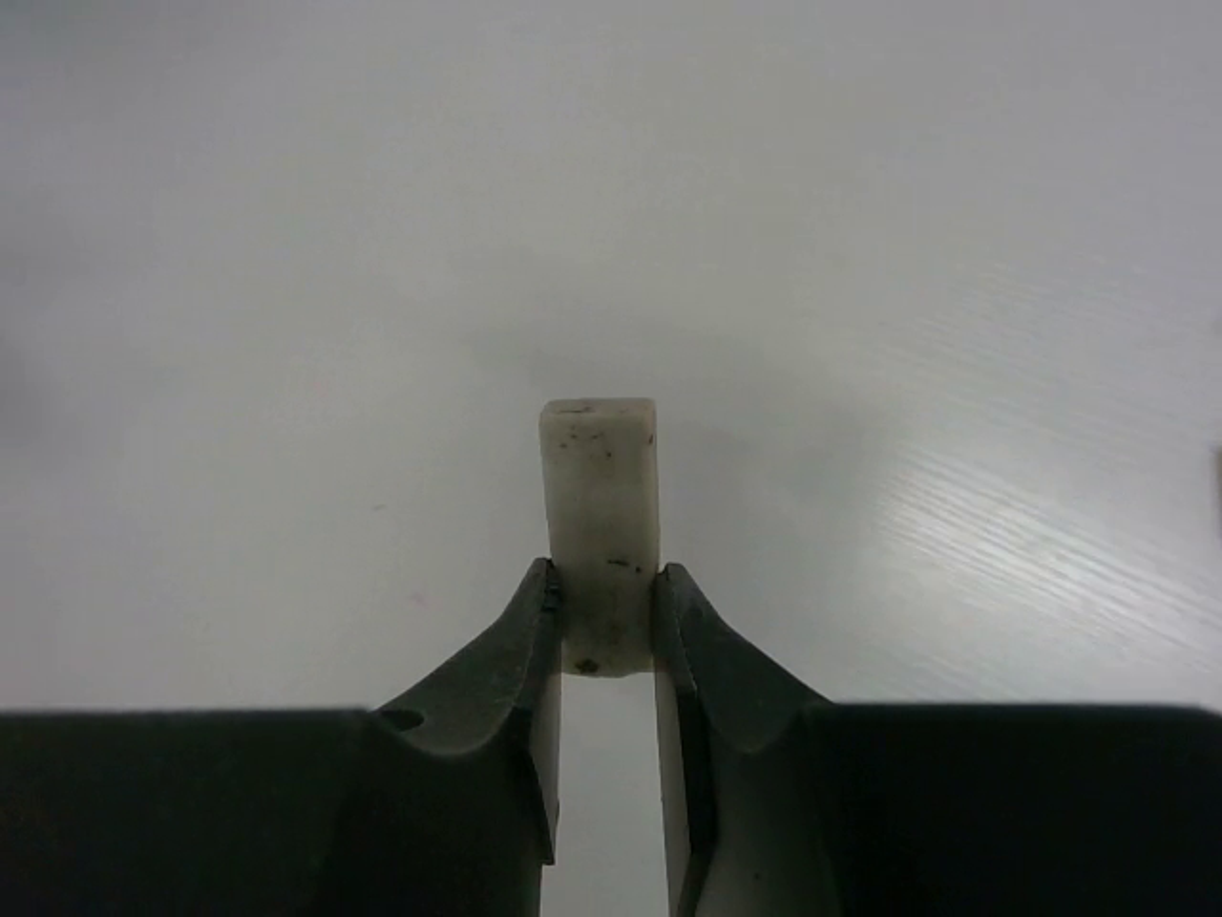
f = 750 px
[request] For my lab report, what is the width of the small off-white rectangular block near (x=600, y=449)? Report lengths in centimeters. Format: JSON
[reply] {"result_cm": 1.9}
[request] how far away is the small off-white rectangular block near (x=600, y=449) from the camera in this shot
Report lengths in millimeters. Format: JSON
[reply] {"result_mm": 130}
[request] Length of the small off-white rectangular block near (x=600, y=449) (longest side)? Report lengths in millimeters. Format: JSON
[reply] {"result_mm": 52}
